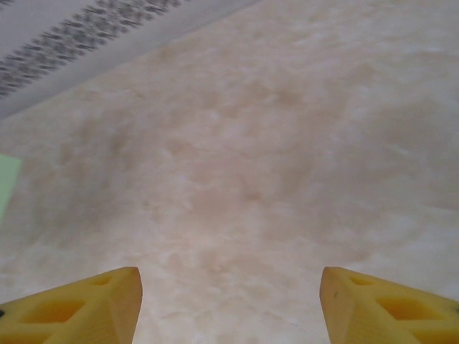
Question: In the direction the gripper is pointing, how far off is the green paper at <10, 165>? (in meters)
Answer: 0.148 m from the fingertips.

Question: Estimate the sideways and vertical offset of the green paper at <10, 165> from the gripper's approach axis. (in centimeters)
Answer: It's 18.5 cm to the left and 2.2 cm down in the gripper's frame.

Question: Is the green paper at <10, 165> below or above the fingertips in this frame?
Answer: The green paper at <10, 165> appears above the fingertips in the frame.

